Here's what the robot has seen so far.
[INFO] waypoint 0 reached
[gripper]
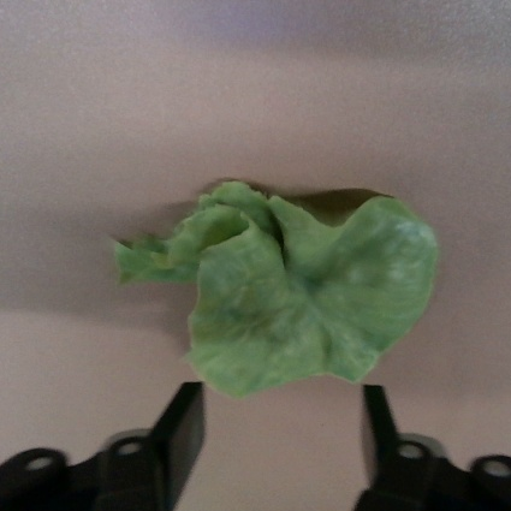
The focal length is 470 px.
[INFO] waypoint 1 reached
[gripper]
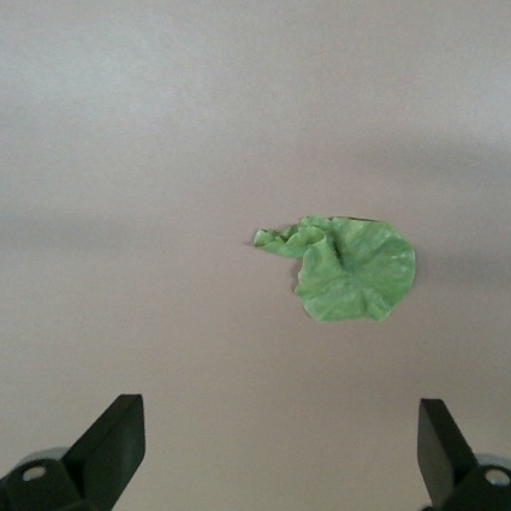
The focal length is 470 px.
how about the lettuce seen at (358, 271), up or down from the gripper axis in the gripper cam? up
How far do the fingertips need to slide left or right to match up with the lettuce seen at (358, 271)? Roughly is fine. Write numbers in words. five centimetres right
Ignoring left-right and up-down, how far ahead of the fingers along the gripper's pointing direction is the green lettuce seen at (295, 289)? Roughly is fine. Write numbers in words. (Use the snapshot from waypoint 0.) three centimetres
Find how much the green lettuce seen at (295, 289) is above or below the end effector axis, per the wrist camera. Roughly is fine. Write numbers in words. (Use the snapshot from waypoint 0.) four centimetres up
